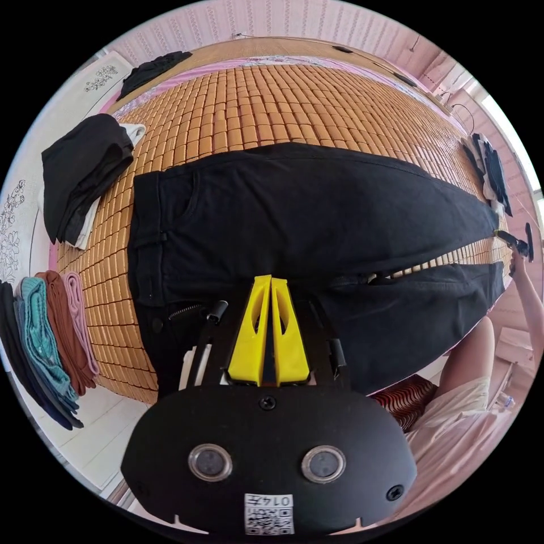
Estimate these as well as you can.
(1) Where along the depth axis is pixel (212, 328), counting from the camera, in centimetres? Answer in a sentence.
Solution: The z-distance from the camera to pixel (212, 328) is 7.9 centimetres.
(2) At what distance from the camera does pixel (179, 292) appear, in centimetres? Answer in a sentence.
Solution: Pixel (179, 292) has a depth from the camera of 16.7 centimetres.
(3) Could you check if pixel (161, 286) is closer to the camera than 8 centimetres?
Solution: no
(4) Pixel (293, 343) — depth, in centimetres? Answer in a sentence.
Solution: Measured from the camera, pixel (293, 343) is 7.4 centimetres away.
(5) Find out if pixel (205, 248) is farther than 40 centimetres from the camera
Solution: no
